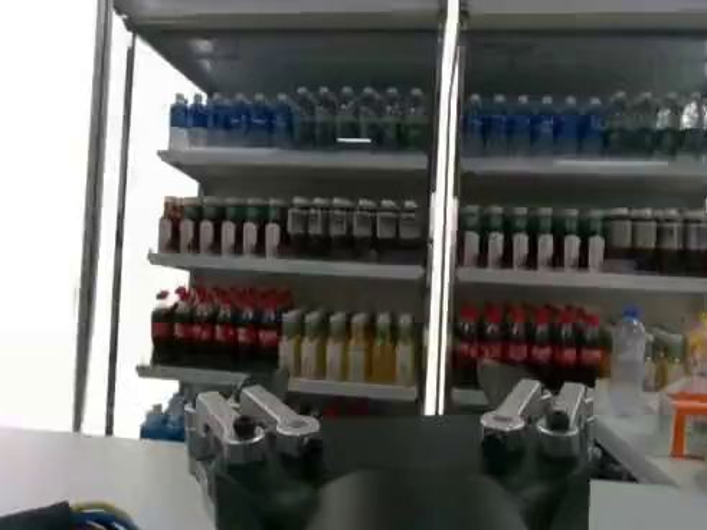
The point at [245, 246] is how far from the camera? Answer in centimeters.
154.1 cm
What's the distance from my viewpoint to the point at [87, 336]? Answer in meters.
2.231 m
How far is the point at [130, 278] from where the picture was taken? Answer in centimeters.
222.8 cm
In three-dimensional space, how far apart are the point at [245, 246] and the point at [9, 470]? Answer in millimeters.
985 mm
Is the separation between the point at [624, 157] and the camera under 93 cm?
no
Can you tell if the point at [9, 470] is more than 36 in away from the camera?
no
